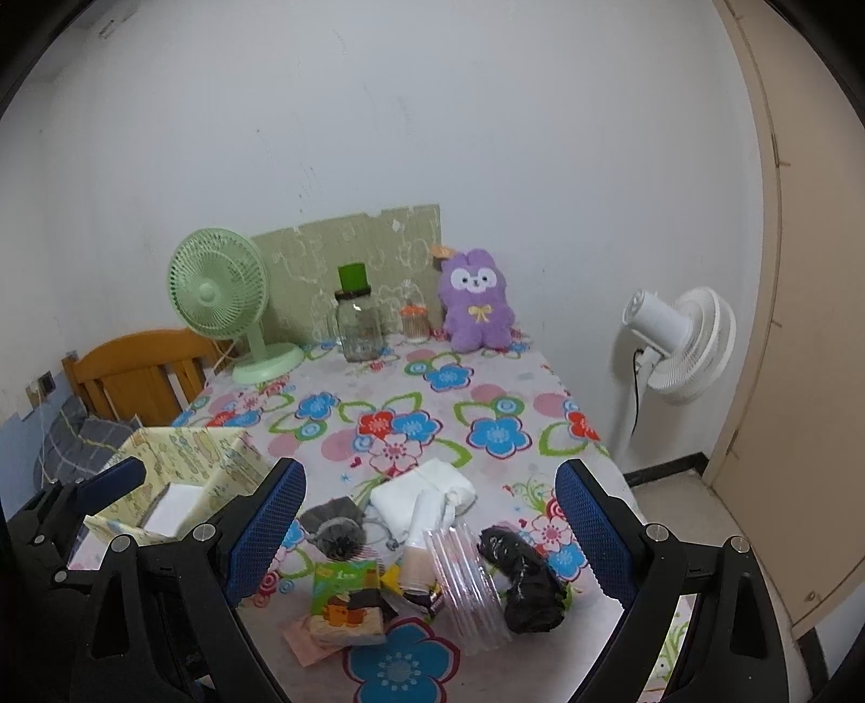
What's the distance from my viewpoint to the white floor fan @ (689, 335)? About 21.8 inches from the camera.
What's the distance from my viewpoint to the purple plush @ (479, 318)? About 24.0 inches from the camera.
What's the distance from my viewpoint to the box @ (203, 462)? About 12.2 inches from the camera.
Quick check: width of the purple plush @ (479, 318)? 4.7 inches wide.
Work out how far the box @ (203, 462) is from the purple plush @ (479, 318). Straight line: 19.9 inches.
